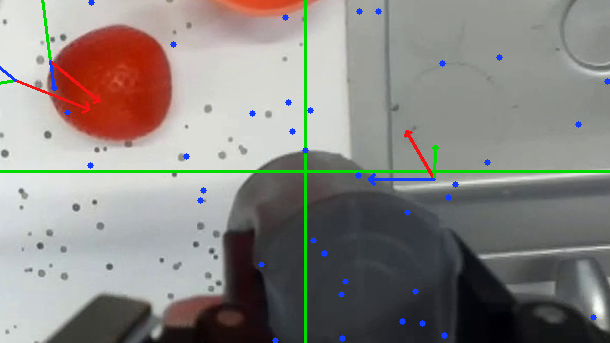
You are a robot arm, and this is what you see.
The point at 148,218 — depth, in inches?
Around 11.9 inches.
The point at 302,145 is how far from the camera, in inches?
Around 11.8 inches.
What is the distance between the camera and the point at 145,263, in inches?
Around 12.1 inches.
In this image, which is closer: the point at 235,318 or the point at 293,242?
The point at 235,318.
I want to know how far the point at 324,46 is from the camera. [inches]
Around 11.5 inches.
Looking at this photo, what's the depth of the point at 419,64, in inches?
Around 14.2 inches.
